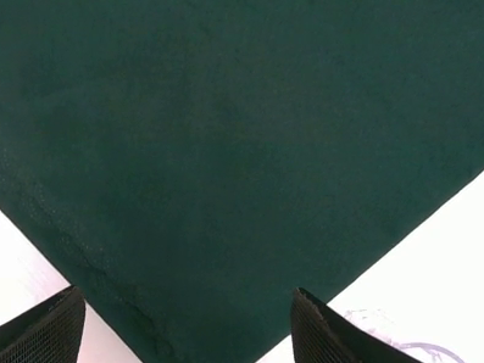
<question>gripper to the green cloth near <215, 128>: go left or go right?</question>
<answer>right</answer>
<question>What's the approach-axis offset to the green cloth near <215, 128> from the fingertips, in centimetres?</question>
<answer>19.2</answer>
